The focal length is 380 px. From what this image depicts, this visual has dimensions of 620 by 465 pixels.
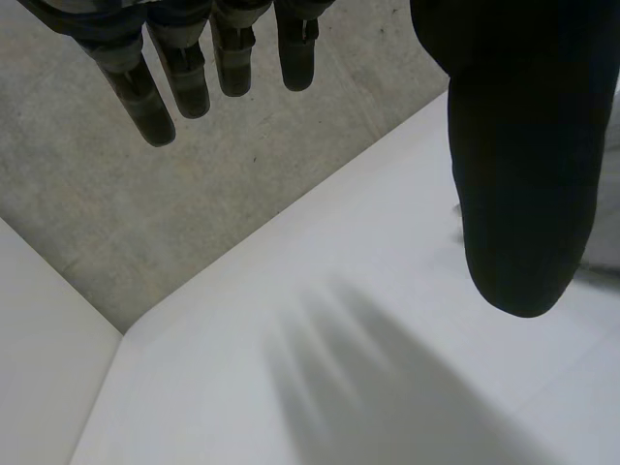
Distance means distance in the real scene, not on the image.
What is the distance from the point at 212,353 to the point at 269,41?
19.21 inches

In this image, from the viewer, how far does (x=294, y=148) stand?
660mm

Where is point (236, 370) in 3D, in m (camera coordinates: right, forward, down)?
(-0.066, 0.339, 0.121)

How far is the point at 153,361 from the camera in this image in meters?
0.46

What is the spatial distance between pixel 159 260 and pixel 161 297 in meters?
0.07

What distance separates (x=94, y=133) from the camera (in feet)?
1.89

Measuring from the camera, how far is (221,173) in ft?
2.09

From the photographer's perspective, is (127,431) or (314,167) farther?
(314,167)

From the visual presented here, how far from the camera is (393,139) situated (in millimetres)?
637

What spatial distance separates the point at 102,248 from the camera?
0.61 m

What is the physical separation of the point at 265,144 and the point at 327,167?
0.12 meters

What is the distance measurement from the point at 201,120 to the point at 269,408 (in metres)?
0.48

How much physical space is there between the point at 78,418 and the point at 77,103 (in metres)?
0.43

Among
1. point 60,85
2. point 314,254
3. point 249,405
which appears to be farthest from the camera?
point 60,85

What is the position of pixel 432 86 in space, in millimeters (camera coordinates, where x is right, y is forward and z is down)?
(225, 701, -276)

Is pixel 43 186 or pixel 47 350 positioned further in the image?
pixel 43 186

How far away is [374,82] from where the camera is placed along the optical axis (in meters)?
0.67

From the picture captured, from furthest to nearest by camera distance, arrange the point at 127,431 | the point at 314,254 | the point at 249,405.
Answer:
the point at 314,254 → the point at 127,431 → the point at 249,405

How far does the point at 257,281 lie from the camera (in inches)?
18.79

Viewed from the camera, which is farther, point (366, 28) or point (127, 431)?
point (366, 28)

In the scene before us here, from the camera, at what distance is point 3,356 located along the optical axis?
1.313ft

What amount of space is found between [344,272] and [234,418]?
160 millimetres

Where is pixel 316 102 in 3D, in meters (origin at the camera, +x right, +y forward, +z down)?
(0.009, 0.652, -0.229)
